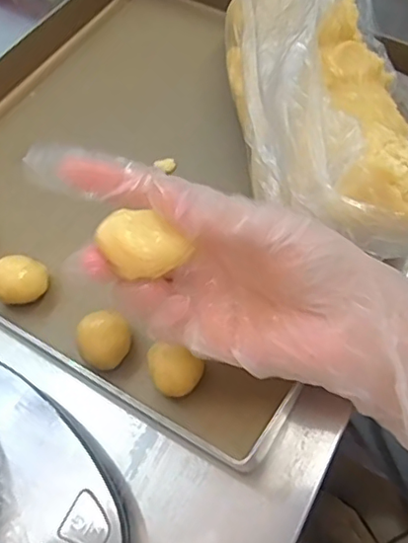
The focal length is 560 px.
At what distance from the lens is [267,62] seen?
0.905ft

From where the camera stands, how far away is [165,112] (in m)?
0.397

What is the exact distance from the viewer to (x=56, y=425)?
0.907 feet

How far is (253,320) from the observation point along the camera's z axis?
238 millimetres

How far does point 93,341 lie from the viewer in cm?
28.8

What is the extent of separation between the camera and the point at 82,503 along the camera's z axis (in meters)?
0.261

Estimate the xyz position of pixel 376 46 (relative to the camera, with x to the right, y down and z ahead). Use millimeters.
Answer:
(114, -149, 350)

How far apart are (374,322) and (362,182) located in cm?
7.0

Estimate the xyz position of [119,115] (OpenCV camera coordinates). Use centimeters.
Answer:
(-5.9, -11.1, 39.7)

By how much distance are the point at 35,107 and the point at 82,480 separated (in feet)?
0.838

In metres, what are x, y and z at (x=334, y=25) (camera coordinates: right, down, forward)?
(0.079, -0.149, 0.323)

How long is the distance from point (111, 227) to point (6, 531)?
0.137 metres

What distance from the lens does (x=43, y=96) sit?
402 mm

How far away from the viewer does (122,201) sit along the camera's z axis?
0.228 m

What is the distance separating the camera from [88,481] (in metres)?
0.265

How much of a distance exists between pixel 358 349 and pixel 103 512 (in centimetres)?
13.4

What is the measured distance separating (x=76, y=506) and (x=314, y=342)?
0.128 m
